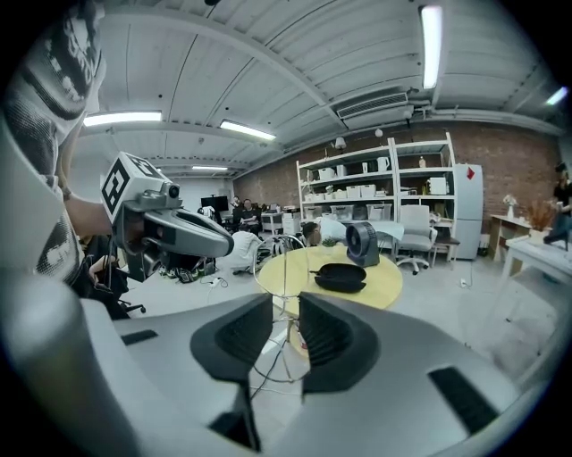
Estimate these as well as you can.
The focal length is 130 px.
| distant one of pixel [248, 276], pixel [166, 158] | pixel [166, 158] |
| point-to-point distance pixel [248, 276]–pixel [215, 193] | 4.59 m |
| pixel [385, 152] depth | 1.85 m |
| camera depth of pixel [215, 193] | 5.22 m |
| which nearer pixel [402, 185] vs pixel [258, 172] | pixel [402, 185] |
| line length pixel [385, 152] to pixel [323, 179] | 1.26 m |
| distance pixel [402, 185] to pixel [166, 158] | 5.96 m |
